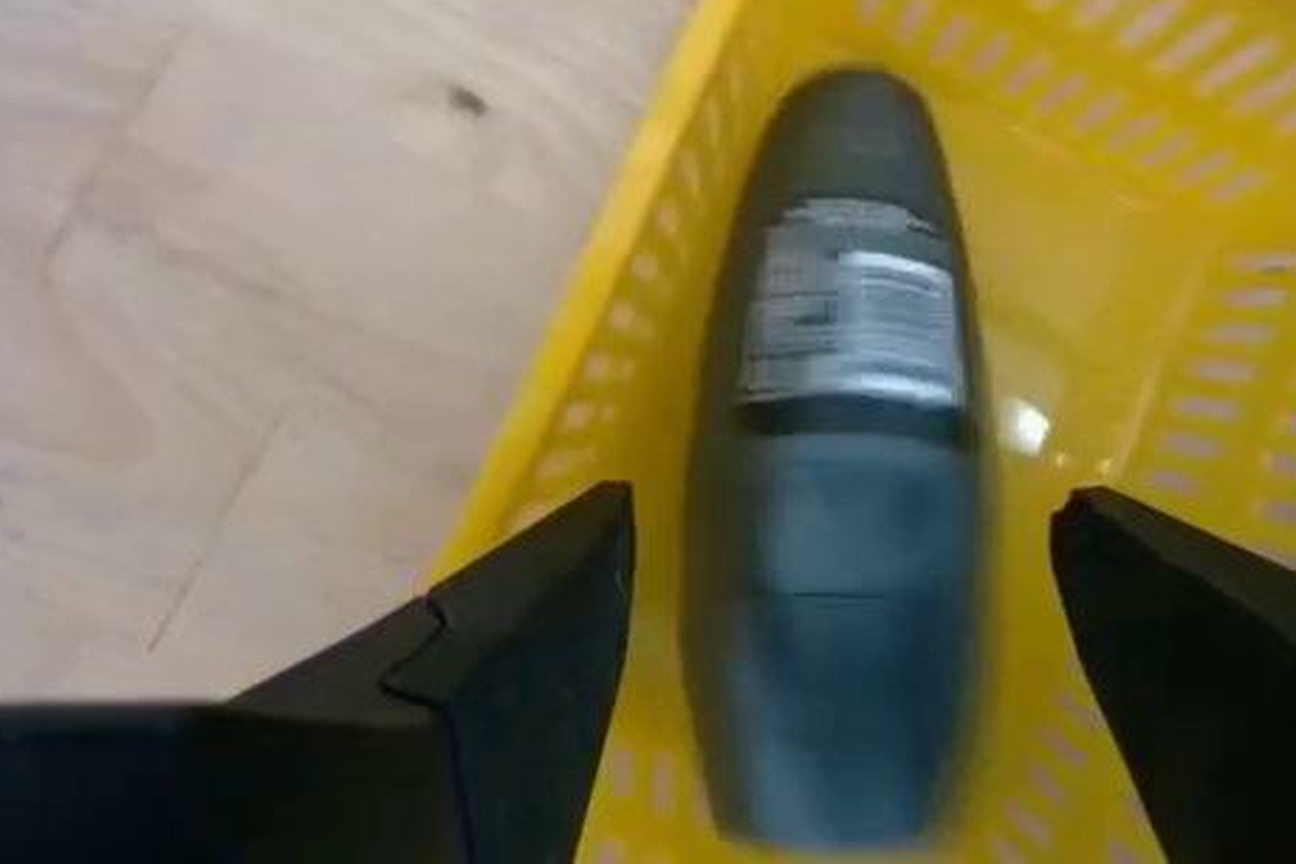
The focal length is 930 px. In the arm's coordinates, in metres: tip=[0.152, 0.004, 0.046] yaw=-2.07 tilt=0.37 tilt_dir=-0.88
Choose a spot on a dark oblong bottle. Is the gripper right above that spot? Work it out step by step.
Dark oblong bottle: pixel (840, 416)
Going straight down, the gripper lands at: (815, 499)
Offset right in the image: about 0.003 m
Offset up in the image: about 0.011 m
Image right, in the arm's axes = (cos(yaw), sin(yaw)) = (cos(-2.07), sin(-2.07)) = (-0.479, -0.878)
Image up, in the arm's axes = (-sin(yaw), cos(yaw)) = (0.878, -0.479)
Move = offset right * image right + offset up * image up = 0.003 * (-0.479, -0.878) + 0.011 * (0.878, -0.479) = (0.008, -0.008) m
Goal = tip + move = (0.152, 0.004) + (0.008, -0.008) = (0.160, -0.004) m
Length of the move = sqrt(0.008^2 + (-0.008)^2) = 0.011 m
Lined up (within 0.02 m)? 0.011 < 0.02, so yes
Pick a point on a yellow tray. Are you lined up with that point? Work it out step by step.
Yellow tray: pixel (1173, 272)
Going straight down, the gripper lands at: (815, 499)
Offset right in the image: about 0.075 m
Offset up in the image: about 0.034 m
Image right, in the arm's axes = (cos(yaw), sin(yaw)) = (cos(-2.07), sin(-2.07)) = (-0.479, -0.878)
Image up, in the arm's axes = (-sin(yaw), cos(yaw)) = (0.878, -0.479)
Move = offset right * image right + offset up * image up = 0.075 * (-0.479, -0.878) + 0.034 * (0.878, -0.479) = (-0.006, -0.082) m
Goal = tip + move = (0.152, 0.004) + (-0.006, -0.082) = (0.146, -0.078) m
Length of the move = sqrt((-0.006)^2 + (-0.082)^2) = 0.082 m
Lined up (within 0.02 m)? 0.082 >= 0.02, so no
